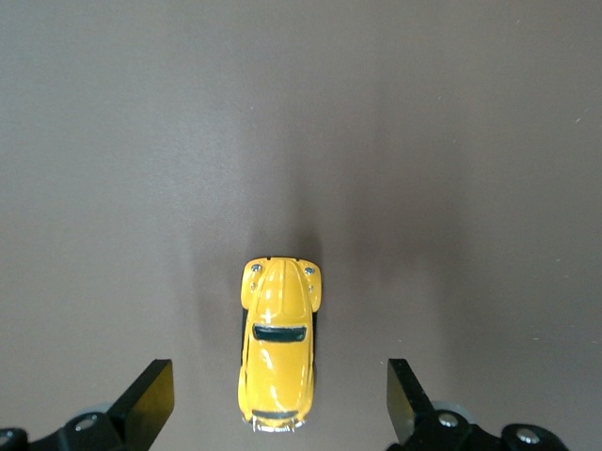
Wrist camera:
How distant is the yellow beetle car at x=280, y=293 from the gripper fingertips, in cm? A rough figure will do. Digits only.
5

